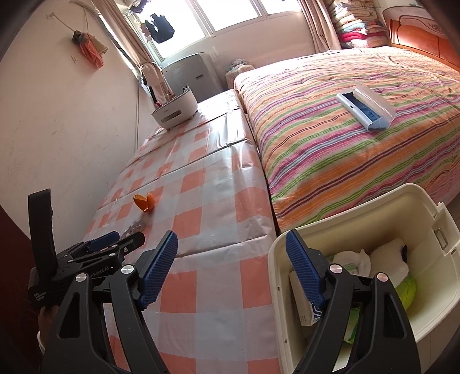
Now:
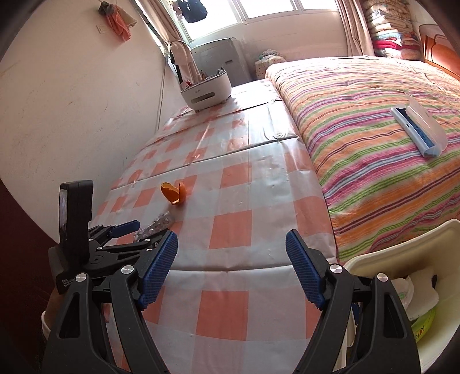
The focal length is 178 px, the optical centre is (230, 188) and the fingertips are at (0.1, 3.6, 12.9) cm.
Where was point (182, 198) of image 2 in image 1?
[150, 205]
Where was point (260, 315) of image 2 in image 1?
[205, 289]
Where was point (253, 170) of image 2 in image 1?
[206, 174]
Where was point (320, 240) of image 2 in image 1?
[253, 222]
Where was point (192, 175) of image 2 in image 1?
[160, 186]
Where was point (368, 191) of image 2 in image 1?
[304, 174]
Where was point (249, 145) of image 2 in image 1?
[206, 153]
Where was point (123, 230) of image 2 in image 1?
[103, 241]
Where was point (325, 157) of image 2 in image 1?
[270, 152]
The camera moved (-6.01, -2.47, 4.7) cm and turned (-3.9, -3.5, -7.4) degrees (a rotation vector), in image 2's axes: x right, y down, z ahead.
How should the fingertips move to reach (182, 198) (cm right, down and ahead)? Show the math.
Same point in image 1: (150, 205)
Lens distortion: too large to triangulate
Depth by eye ≈ 29.4 cm
Right of the camera ≈ -8.3 cm
Down from the camera ≈ 1.6 cm
From the fingertips = (right, down, depth) - fingertips = (-8.3, 1.6, 29.4) - (0.1, 3.6, 12.9) = (-8.4, -2.0, 16.5) cm
If I closed now, would that point be between the fingertips? no
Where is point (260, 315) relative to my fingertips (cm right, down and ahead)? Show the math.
Same point in image 1: (205, 289)
Lens distortion: too large to triangulate
Depth by eye ≈ 13.8 cm
Right of the camera ≈ 2.9 cm
Down from the camera ≈ 12.2 cm
From the fingertips = (right, down, depth) - fingertips = (2.9, 12.2, 13.8) - (0.1, 3.6, 12.9) = (2.8, 8.6, 0.9) cm
If I closed now, would that point be between the fingertips? no
